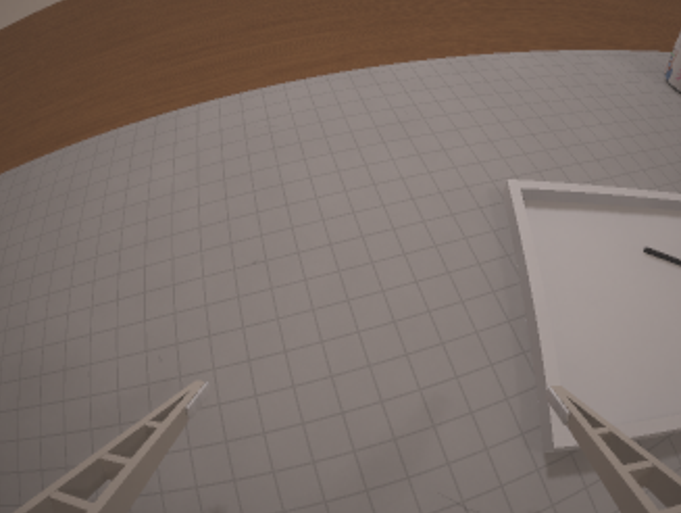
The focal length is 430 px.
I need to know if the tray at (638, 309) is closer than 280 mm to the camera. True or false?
True.
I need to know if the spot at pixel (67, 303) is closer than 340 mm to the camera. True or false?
True.
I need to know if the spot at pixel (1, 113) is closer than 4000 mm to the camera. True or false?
True.
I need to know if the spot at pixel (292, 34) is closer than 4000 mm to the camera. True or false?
True.
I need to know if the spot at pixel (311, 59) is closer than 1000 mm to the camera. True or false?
False.
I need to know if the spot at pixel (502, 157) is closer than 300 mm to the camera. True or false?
True.
